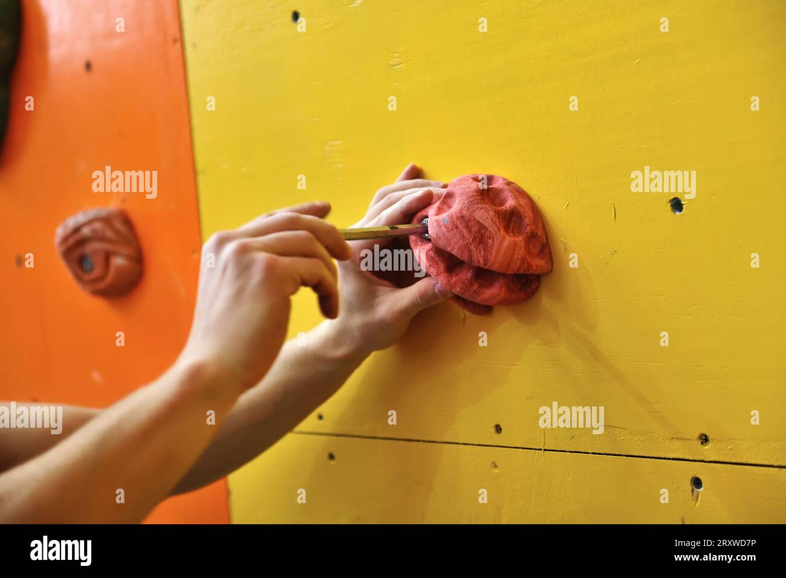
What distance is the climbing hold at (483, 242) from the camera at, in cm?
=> 97.8 centimeters
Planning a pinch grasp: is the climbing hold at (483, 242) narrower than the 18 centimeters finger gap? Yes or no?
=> yes
